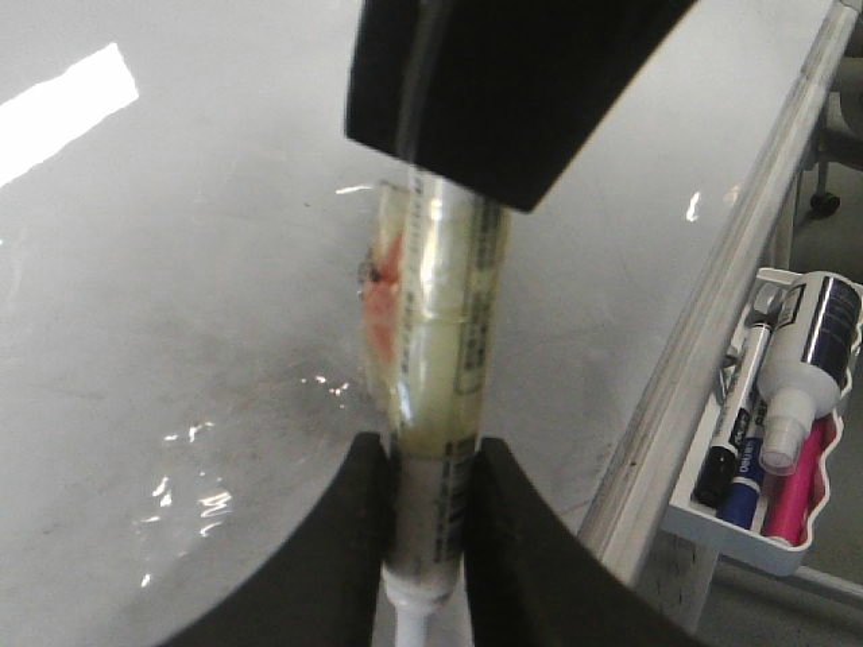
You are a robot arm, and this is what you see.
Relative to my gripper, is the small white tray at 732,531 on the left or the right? right
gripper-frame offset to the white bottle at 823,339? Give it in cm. right 23.1 cm, then down 8.8 cm, then forward 25.7 cm
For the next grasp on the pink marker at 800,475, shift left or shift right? right
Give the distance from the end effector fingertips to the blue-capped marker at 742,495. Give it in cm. 30.7 cm
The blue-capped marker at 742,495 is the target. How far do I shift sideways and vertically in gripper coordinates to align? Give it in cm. right 17.0 cm, then down 15.6 cm
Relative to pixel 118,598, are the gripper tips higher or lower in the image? higher
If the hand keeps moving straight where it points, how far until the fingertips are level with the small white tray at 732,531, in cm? 18.1 cm
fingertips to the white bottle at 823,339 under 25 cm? no
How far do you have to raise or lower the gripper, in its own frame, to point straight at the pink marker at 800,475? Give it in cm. down 14.5 cm
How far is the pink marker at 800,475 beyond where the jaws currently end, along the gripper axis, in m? 0.205 m
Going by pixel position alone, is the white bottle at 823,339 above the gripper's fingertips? yes
